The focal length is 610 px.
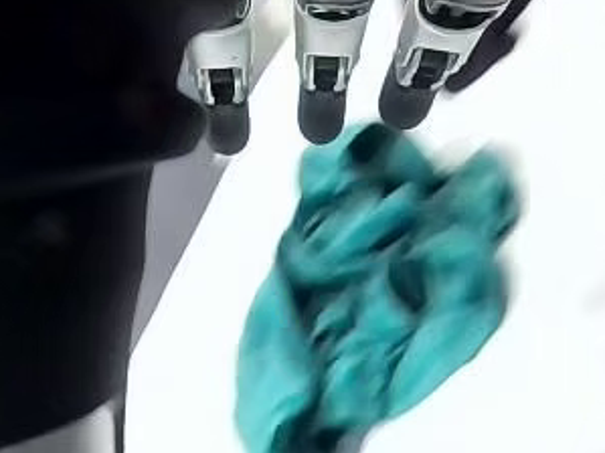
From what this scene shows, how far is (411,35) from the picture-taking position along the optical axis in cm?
13.8

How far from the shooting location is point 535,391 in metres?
0.256

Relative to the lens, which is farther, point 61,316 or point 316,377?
point 316,377

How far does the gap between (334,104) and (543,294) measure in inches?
6.10

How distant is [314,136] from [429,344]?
15.7cm

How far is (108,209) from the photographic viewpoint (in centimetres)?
5.7

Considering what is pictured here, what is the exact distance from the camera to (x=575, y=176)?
0.303 metres

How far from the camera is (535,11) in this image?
430 mm

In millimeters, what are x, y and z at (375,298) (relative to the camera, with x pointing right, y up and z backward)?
(40, -40, -336)

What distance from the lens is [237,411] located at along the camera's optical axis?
36.7cm

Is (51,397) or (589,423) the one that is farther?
(589,423)

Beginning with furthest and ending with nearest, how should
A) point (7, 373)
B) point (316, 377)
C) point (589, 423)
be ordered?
point (316, 377), point (589, 423), point (7, 373)

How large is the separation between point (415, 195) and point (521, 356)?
0.345ft

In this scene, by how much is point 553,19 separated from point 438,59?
301 millimetres

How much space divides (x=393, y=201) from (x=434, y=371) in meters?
0.092

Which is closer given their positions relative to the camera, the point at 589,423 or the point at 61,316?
the point at 61,316

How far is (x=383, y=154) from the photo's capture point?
345mm

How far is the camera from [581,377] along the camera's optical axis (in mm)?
252

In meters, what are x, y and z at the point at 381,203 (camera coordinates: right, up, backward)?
(0.043, 0.012, -0.341)

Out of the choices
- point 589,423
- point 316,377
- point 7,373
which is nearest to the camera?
point 7,373

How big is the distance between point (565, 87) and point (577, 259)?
0.115 metres

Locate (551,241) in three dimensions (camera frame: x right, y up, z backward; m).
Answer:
(0.114, -0.007, -0.290)

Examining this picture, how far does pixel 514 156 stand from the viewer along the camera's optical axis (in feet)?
1.113
